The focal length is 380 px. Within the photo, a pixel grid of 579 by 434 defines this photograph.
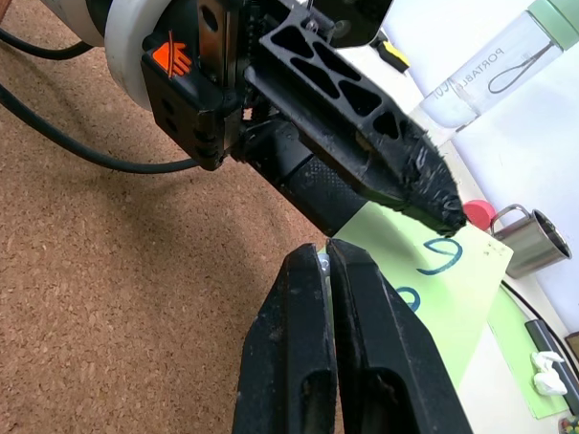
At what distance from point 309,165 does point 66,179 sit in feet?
0.390

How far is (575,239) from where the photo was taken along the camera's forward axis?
0.532m

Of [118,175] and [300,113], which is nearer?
[300,113]

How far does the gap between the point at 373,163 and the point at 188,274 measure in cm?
11.9

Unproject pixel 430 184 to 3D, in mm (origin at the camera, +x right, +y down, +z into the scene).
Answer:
(45, -11, 120)

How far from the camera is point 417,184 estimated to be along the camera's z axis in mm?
118

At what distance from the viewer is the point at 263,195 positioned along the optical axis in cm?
26.5

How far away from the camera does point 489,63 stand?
1.535 feet

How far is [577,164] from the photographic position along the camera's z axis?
53.7 centimetres

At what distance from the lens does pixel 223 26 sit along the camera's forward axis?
9.9 centimetres

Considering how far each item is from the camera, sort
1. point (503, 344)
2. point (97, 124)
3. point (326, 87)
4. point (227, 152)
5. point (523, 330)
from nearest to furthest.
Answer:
point (326, 87) → point (227, 152) → point (97, 124) → point (503, 344) → point (523, 330)

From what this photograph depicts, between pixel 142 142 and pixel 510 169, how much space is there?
1.926ft

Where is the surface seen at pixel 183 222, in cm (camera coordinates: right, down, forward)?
(-5.9, 0.3, 21.0)

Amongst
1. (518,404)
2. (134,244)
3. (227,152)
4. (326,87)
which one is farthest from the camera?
(518,404)

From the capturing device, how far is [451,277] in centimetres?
13.1

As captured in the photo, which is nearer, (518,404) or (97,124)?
(97,124)

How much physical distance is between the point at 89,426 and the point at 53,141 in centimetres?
13.1

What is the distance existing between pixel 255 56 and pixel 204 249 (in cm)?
12.1

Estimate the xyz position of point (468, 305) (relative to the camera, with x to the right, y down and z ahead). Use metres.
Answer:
(0.060, 0.030, 0.126)

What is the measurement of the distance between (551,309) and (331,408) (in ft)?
1.994

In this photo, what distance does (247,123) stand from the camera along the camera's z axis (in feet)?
0.487

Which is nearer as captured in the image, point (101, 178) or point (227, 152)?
point (227, 152)

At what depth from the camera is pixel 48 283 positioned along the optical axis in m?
0.151
